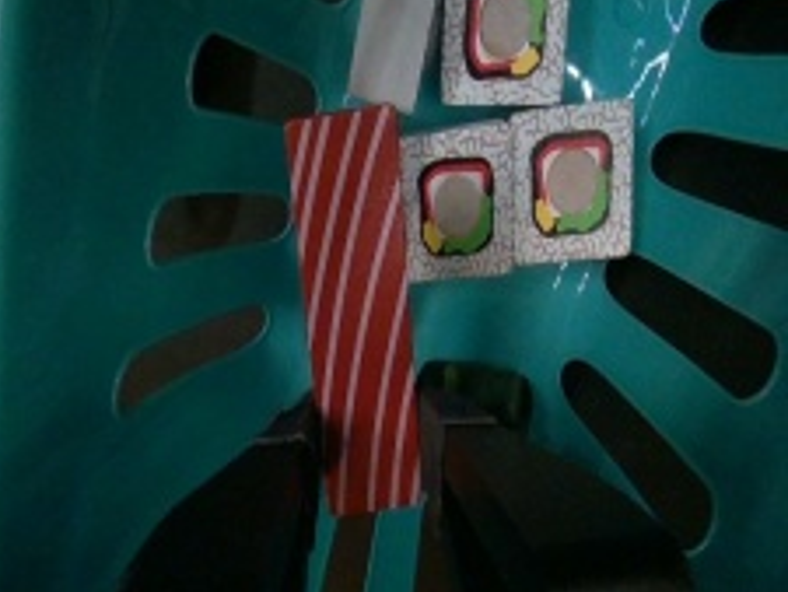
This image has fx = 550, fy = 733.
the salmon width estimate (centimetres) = 2.3
